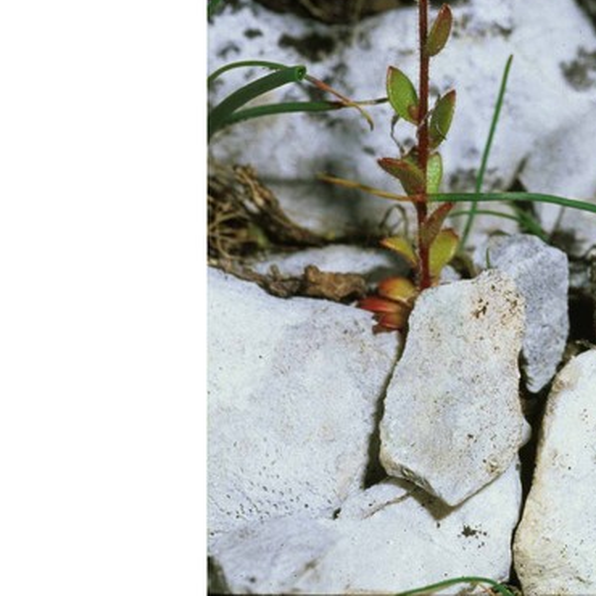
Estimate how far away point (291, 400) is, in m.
0.33
